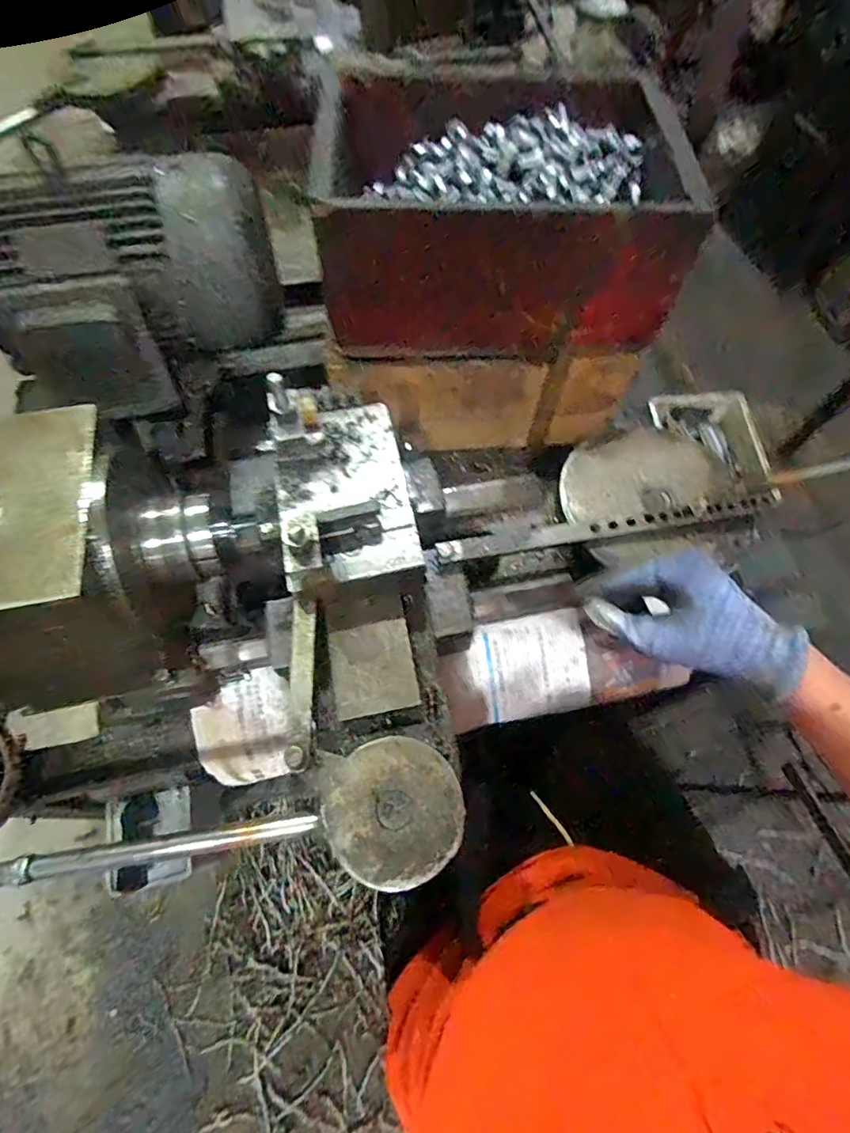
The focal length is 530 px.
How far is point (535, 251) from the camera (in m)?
0.490
